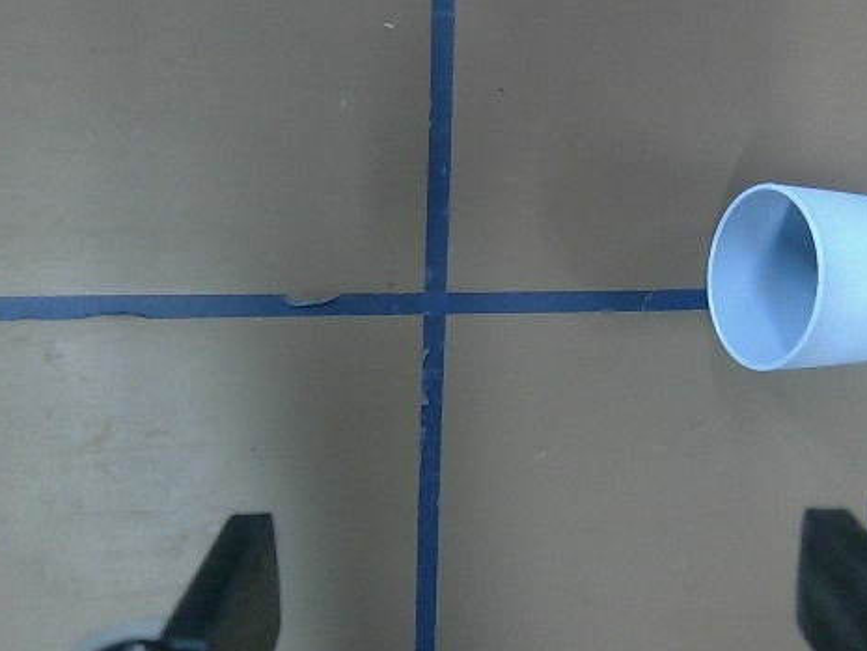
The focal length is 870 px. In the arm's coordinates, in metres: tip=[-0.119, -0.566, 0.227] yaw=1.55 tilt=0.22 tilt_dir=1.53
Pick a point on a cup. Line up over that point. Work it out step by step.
Cup: at (825, 278)
Going straight down, the gripper lands at: (394, 304)
Error right in the picture ~ 0.158 m
Error up in the picture ~ 0.015 m
Picture right, in the arm's axes = (cos(yaw), sin(yaw)) = (cos(1.55), sin(1.55)) = (0.021, 1.000)
Picture up, in the arm's axes = (-sin(yaw), cos(yaw)) = (-1.000, 0.021)
Move = error right * picture right + error up * picture up = 0.158 * (0.021, 1.000) + 0.015 * (-1.000, 0.021) = (-0.012, 0.158) m
Goal = tip + move = (-0.119, -0.566) + (-0.012, 0.158) = (-0.131, -0.408) m
Length of the move = sqrt((-0.012)**2 + 0.158**2) = 0.158 m
Lined up before moving (within 0.02 m)? 0.158 >= 0.02, so no
